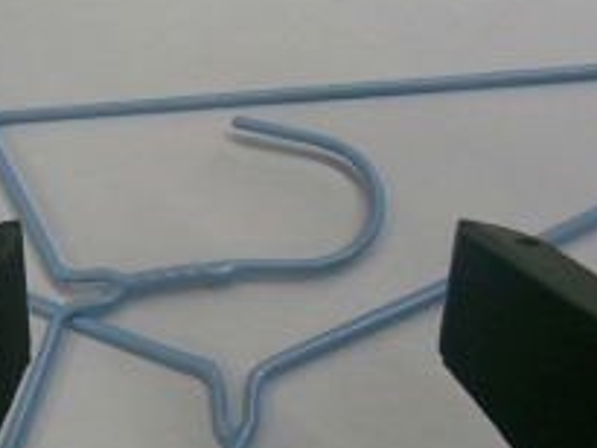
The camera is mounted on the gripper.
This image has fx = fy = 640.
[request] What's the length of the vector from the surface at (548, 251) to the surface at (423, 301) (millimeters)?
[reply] My estimate is 91 mm.
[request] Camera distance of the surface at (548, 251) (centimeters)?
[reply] Somewhere near 9.7 cm.
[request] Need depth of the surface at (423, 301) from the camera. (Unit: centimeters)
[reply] I'd estimate 18.6 cm.
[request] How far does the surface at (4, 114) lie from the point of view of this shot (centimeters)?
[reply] I'd say 21.8 cm.
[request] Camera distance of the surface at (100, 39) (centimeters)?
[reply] It's roughly 24.3 cm from the lens.
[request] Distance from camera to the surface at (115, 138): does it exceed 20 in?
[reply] no
